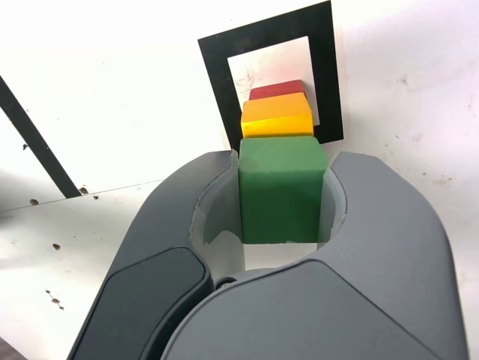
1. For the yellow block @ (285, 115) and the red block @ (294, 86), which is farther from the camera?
The red block.
